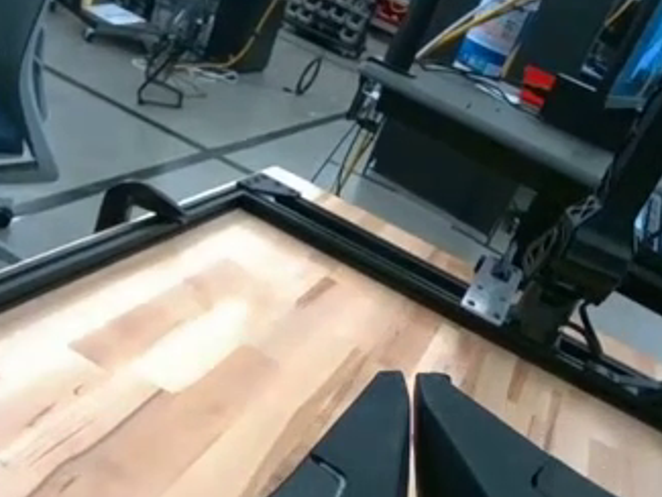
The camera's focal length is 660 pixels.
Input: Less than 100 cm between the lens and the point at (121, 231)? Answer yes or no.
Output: yes
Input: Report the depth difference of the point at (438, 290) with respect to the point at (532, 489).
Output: 67.1 cm
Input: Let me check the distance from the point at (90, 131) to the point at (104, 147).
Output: 15.6 cm
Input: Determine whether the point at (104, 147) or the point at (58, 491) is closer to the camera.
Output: the point at (58, 491)
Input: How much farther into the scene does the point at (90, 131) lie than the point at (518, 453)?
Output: 283.7 cm
